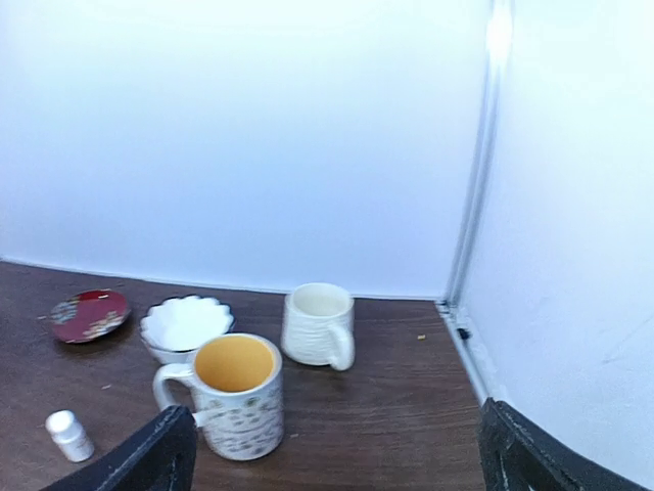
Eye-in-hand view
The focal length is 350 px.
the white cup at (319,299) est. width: 0.098 m.
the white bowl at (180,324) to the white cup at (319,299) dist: 0.223 m.
